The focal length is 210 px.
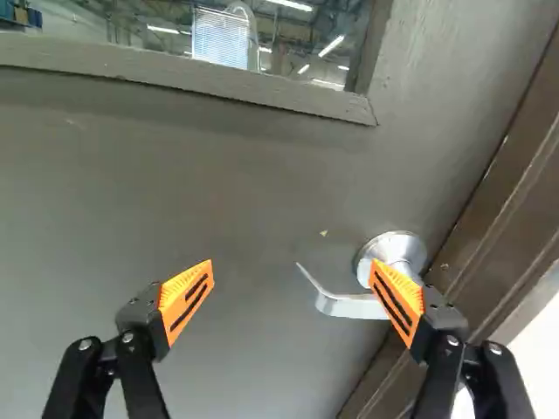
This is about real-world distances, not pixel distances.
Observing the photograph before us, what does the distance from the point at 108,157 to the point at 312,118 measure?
16.9cm

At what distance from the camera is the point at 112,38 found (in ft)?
0.457

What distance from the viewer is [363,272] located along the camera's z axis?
247mm

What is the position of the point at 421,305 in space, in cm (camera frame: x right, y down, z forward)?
(8.0, 5.2, 12.3)

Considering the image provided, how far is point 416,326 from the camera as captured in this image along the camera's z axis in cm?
11.8

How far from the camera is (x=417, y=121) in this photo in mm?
182

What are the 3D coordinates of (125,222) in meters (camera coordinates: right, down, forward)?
(-0.150, 0.003, 0.193)

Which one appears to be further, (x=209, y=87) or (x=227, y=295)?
(x=227, y=295)

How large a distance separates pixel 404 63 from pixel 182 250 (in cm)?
25.5

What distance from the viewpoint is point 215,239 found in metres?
0.212

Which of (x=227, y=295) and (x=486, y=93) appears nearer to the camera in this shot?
(x=486, y=93)

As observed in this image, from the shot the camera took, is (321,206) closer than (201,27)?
No

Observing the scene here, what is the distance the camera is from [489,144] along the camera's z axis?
197 millimetres

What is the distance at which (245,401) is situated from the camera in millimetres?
351

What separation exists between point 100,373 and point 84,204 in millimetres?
148

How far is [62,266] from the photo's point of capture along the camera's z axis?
20.5cm

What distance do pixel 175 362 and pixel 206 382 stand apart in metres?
0.065

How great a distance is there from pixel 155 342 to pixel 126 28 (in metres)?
0.204

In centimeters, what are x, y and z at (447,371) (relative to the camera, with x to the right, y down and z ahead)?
(7.1, 6.7, 9.0)

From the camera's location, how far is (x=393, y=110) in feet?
0.576

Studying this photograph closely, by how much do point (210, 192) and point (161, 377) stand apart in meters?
0.296
